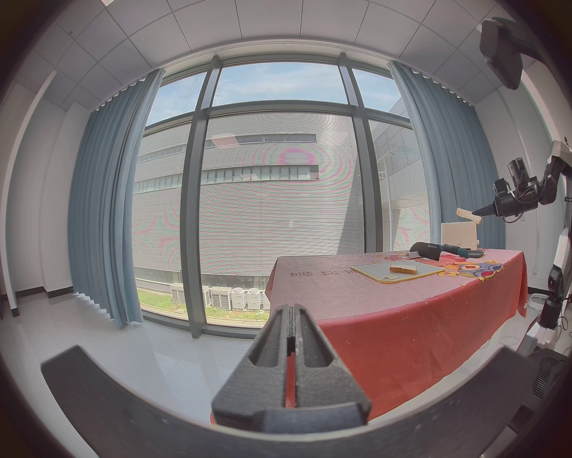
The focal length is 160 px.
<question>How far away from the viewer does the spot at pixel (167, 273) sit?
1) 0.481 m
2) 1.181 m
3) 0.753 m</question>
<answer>2</answer>
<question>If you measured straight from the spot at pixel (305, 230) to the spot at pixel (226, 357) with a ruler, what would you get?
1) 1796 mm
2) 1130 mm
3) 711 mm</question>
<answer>2</answer>
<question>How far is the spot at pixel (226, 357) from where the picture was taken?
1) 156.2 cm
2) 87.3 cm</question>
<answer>2</answer>
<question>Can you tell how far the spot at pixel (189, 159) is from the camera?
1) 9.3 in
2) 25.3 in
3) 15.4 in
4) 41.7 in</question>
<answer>4</answer>
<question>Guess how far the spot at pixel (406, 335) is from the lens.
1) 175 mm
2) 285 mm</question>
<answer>1</answer>
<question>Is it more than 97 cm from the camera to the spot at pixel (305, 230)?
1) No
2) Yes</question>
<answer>2</answer>
